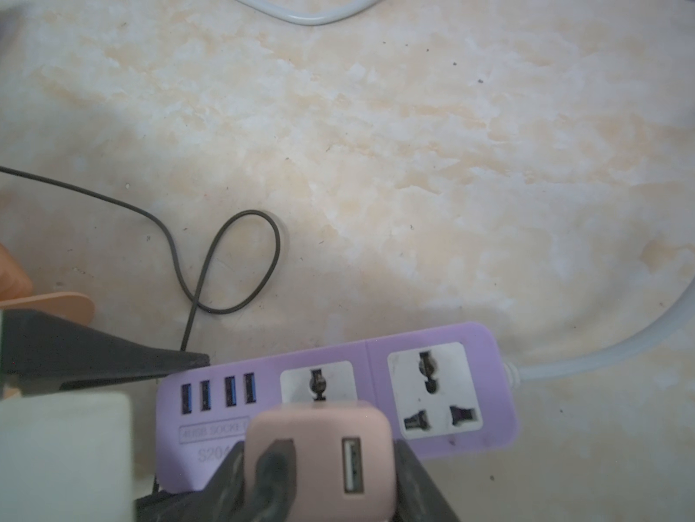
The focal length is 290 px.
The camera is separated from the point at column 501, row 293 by 6.7 inches.
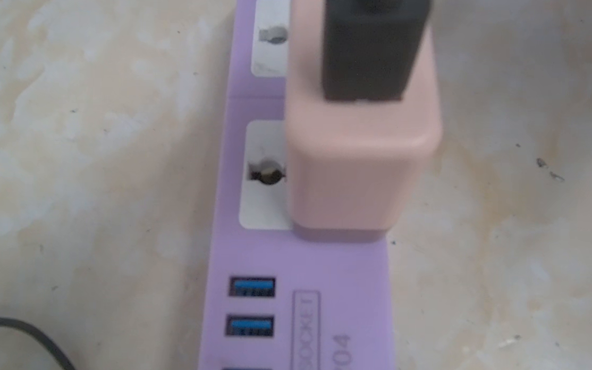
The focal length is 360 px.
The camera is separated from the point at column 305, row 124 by 2.6 inches.
